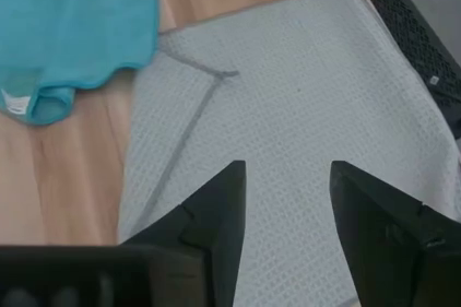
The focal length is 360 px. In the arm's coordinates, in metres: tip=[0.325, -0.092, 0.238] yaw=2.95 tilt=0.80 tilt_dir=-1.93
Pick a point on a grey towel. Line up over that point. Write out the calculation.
Grey towel: at (309, 101)
Going straight down, the gripper lands at: (220, 241)
Gap right in the picture ≈ 0.097 m
Gap up in the picture ≈ 0.156 m
Picture right, in the arm's axes = (cos(yaw), sin(yaw)) = (cos(2.95), sin(2.95)) = (-0.982, 0.190)
Picture up, in the arm's axes = (-sin(yaw), cos(yaw)) = (-0.190, -0.982)
Move = gap right × picture right + gap up × picture up = 0.097 × (-0.982, 0.190) + 0.156 × (-0.190, -0.982) = (-0.125, -0.135) m
New position = tip + move = (0.325, -0.092) + (-0.125, -0.135) = (0.200, -0.227) m
Distance to move = √((-0.125)² + (-0.135)²) = 0.184 m
Already lined up (within 0.02 m)? 0.184 ≥ 0.02, so no
